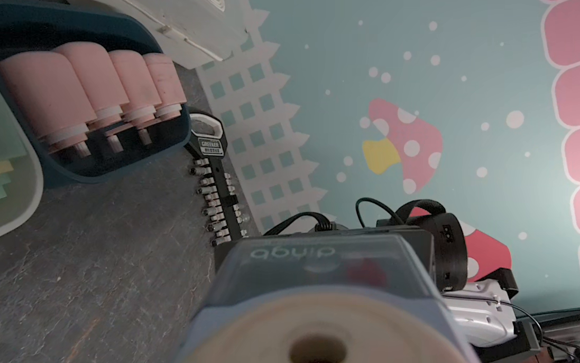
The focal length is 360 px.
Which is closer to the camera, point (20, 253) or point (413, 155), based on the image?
point (20, 253)

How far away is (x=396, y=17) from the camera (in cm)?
67.5

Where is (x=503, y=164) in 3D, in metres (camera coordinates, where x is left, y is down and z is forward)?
(-0.428, -0.031, 0.673)

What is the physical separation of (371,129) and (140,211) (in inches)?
18.18

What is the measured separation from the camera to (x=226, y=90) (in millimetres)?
801

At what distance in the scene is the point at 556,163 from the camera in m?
0.645

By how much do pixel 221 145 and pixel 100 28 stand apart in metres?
0.283

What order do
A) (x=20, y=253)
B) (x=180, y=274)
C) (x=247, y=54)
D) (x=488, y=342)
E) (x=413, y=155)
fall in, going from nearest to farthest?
1. (x=20, y=253)
2. (x=488, y=342)
3. (x=180, y=274)
4. (x=413, y=155)
5. (x=247, y=54)

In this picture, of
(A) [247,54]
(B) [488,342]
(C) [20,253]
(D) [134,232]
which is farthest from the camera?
(A) [247,54]

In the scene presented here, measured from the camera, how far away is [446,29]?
2.147 feet

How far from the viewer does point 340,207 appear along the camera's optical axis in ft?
2.592

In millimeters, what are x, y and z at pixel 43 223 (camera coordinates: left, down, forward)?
(245, 41, 378)

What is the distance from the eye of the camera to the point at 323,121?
2.485 feet

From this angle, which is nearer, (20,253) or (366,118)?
(20,253)

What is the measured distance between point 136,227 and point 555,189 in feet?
2.446

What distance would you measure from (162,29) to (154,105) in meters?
0.160

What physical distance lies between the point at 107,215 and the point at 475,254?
69.0cm

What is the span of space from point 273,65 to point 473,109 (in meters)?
0.410

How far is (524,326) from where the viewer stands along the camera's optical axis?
0.366m

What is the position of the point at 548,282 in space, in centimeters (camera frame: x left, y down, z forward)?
(-55.3, 20.2, 69.7)

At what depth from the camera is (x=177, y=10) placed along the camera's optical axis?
1.764ft

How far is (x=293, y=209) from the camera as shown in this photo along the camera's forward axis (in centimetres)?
82.4

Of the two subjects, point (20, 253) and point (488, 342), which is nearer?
point (20, 253)
